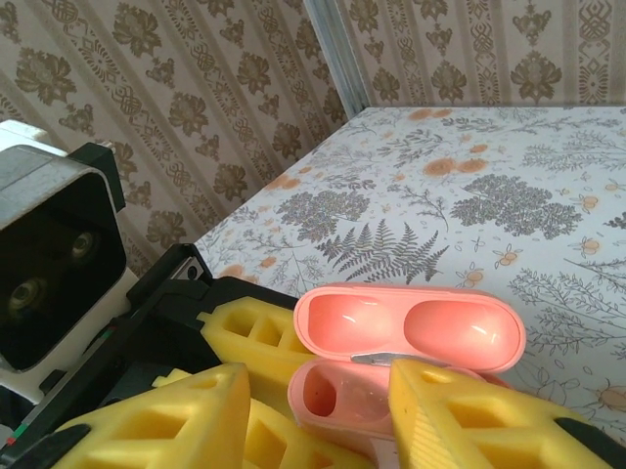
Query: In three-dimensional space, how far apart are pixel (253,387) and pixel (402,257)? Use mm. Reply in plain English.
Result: Best guess: 296mm.
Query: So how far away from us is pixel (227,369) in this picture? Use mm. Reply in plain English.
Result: That's 85mm.
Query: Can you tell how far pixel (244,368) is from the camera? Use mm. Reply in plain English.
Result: That's 87mm.
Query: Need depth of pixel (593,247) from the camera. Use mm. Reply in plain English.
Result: That's 314mm.
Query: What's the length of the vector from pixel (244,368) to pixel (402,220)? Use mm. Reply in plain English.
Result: Straight line: 377mm.
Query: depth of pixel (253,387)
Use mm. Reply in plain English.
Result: 122mm or so.
